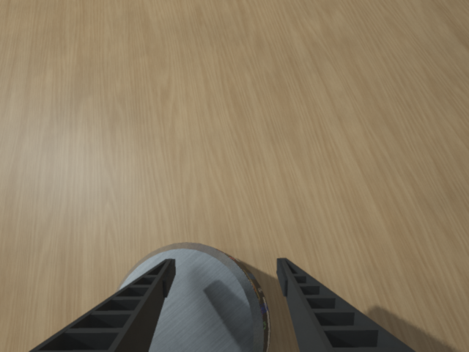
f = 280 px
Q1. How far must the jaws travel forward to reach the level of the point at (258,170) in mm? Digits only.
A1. 68

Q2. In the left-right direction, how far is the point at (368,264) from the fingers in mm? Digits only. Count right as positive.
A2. 79

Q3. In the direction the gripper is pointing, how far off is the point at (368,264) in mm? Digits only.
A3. 21

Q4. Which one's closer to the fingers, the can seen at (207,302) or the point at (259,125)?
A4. can seen at (207,302)

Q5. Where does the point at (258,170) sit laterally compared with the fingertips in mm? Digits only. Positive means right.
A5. 21

